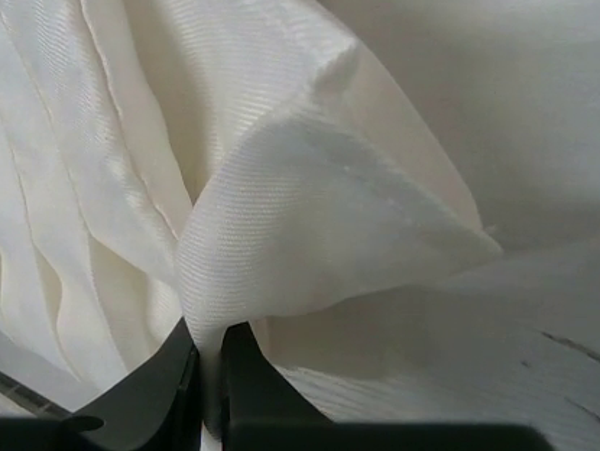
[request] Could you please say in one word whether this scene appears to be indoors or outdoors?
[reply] Indoors
[request] What's the camera's distance to the spot at pixel (555, 240)?
[reply] Approx. 11.2 centimetres
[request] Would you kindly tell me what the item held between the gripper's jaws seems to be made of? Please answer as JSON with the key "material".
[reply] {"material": "fabric"}
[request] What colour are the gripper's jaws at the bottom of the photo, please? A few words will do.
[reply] Black or very dark grey
[request] The spot at pixel (151, 425) closer than the spot at pixel (262, 12)? Reply YES or NO.
[reply] YES
